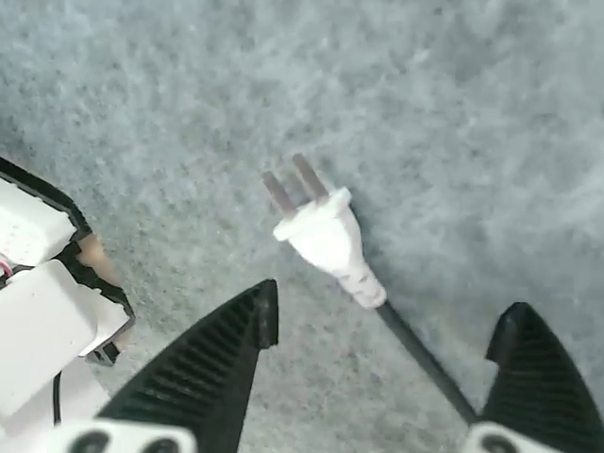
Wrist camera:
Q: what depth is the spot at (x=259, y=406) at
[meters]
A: 0.216 m
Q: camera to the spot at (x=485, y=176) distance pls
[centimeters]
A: 10.2 cm
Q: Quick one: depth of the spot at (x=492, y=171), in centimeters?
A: 10.1 cm
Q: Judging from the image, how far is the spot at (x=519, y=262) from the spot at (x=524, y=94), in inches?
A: 1.7 in
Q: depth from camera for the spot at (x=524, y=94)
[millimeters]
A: 89 mm
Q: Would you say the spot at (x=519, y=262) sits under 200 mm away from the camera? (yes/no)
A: yes
